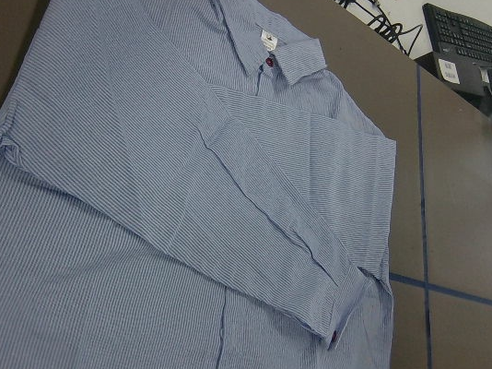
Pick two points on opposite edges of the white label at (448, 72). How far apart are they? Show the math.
True size ≈ 5.0 cm
Endpoints: (446, 61), (451, 82)
Size in the image = sqrt((451 - 446)^2 + (82 - 61)^2) = 22 px
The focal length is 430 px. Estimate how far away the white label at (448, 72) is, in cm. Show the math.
Distance from the camera = focal length * true size / size in the image = 430 * 5.0 / 22 = 97.7 cm
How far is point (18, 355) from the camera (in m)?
0.315
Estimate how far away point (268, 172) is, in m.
0.503
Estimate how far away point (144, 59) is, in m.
0.432
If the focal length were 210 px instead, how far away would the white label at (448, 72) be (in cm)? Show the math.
Distance from the camera = focal length * true size / size in the image = 210 * 5.0 / 22 = 47.7 cm
